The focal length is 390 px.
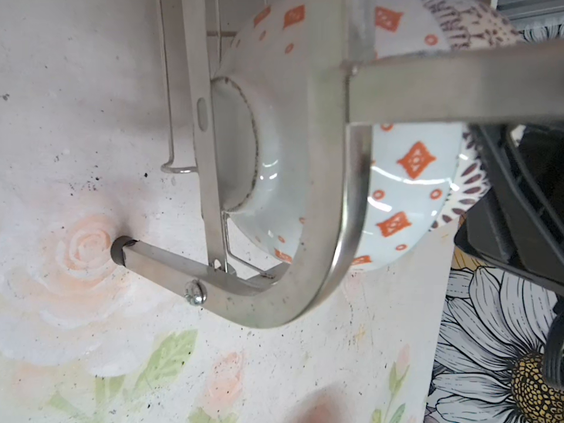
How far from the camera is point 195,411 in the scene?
0.906 feet

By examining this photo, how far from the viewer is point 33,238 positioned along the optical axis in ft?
0.58

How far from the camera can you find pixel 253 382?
322mm

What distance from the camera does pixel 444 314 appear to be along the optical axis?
0.72 meters

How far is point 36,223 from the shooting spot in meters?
0.18

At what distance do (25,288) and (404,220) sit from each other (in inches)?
6.86

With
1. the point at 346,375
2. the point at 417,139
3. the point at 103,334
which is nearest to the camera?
the point at 417,139

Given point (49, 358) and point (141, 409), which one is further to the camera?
point (141, 409)

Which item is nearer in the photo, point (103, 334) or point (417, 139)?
point (417, 139)

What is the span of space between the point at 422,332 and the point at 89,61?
54.9 centimetres

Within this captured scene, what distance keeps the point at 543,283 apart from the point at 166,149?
198 millimetres

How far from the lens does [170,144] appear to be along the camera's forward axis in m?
0.23

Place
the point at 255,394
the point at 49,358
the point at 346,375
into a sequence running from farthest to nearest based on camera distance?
1. the point at 346,375
2. the point at 255,394
3. the point at 49,358

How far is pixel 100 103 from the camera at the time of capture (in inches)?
7.73

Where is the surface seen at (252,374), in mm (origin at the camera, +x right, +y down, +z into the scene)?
(-26, 126, 320)

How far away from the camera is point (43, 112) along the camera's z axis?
0.18 m

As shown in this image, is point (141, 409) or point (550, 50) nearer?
point (550, 50)

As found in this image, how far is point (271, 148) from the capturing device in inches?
5.22

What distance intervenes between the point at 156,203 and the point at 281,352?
18.3 centimetres

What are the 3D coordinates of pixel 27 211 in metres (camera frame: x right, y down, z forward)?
(-0.123, 0.000, 0.174)

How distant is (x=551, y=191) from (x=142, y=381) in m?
0.23

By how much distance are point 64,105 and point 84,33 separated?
35 millimetres

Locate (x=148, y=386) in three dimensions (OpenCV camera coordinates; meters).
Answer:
(-0.087, 0.106, 0.241)
